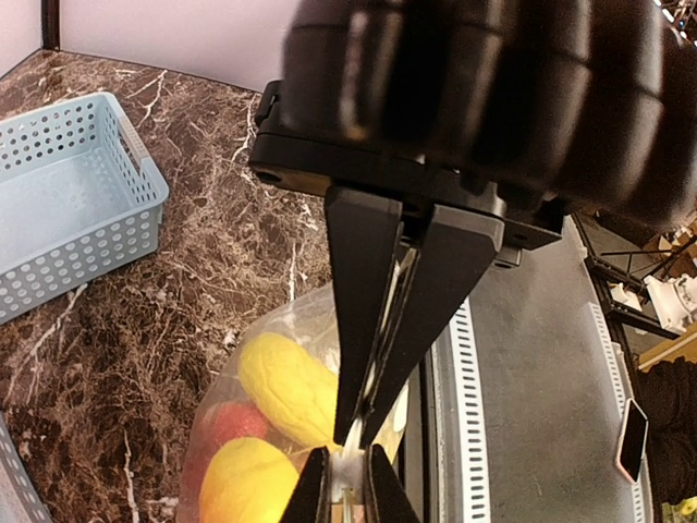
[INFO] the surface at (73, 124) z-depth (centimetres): 35.0
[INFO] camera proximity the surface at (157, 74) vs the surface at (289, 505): surface at (289, 505)
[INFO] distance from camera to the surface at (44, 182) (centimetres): 34.5
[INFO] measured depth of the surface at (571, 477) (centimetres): 37.6
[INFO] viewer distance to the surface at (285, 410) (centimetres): 19.4
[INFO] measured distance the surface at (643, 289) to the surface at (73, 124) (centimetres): 117.9
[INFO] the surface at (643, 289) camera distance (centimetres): 73.0
